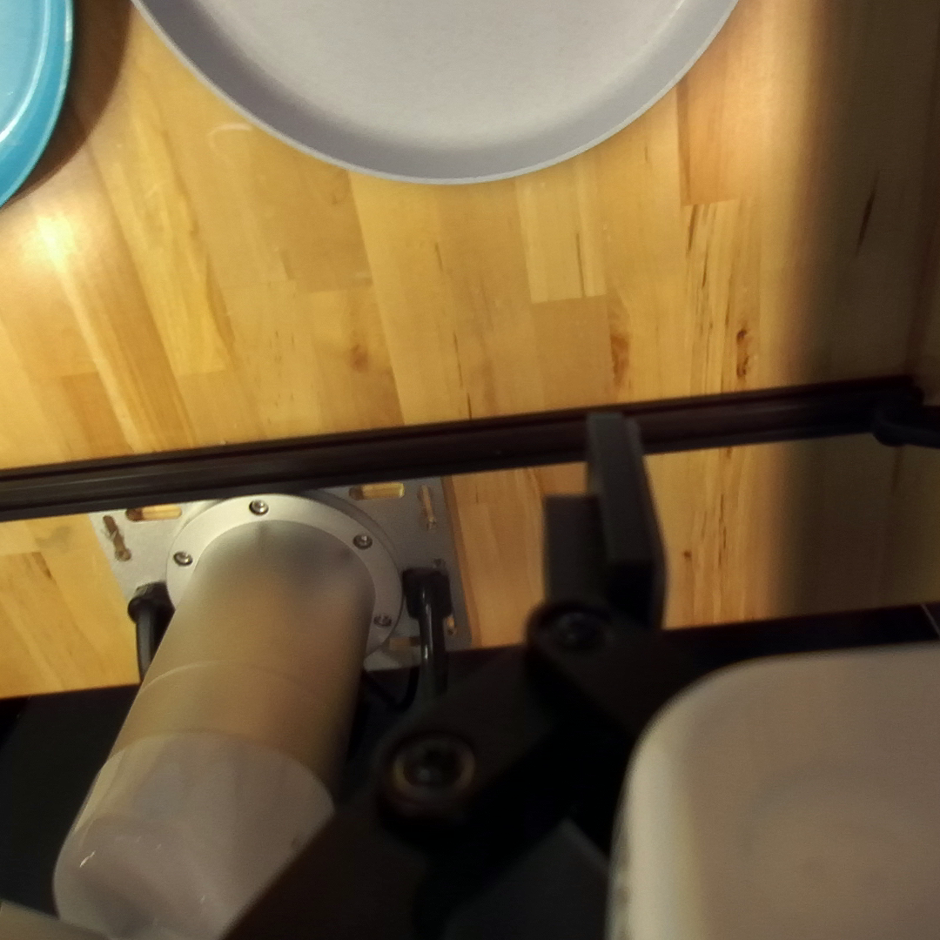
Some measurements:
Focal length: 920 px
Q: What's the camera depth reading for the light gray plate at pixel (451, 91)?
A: 377 mm.
